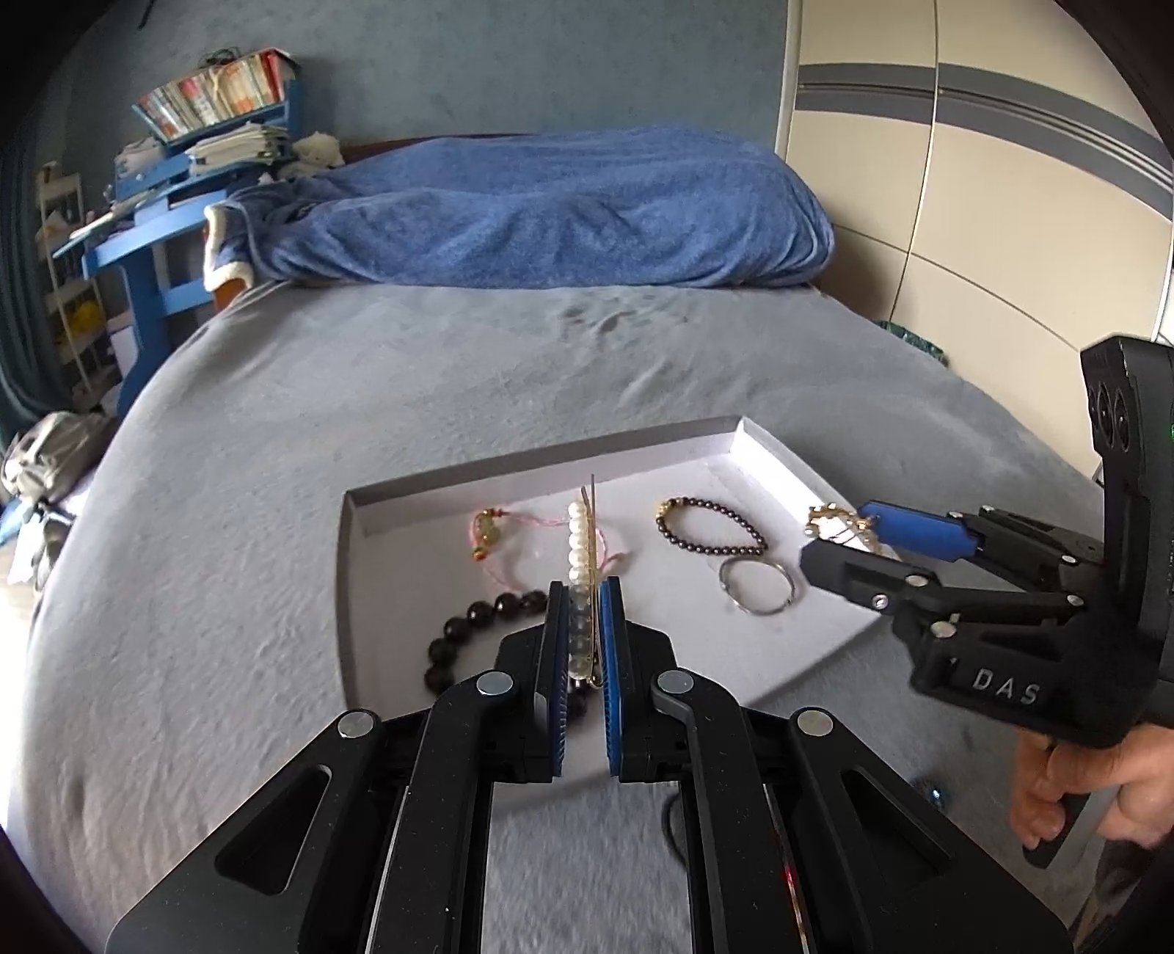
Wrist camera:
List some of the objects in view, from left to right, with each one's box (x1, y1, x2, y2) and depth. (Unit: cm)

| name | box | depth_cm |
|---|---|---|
| blue blanket | [205, 128, 834, 290] | 83.8 |
| white shallow box | [337, 418, 877, 784] | 24.5 |
| black bead bracelet | [424, 590, 547, 696] | 19.3 |

